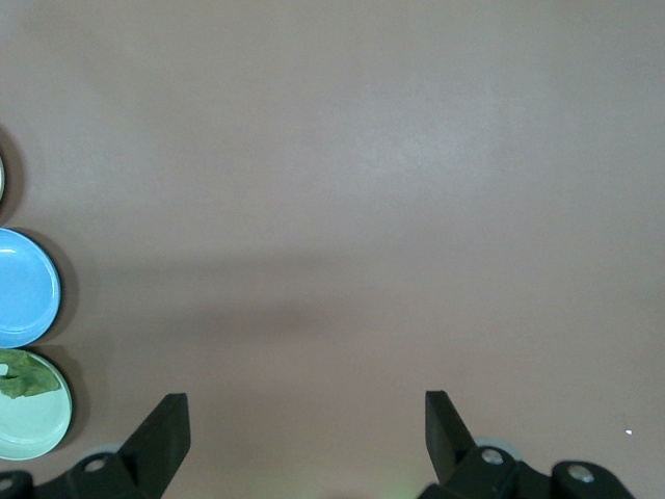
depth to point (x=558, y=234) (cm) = 61.4
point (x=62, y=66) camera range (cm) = 61.1
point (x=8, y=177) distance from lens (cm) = 64.0
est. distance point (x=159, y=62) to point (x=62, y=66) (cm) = 15.2
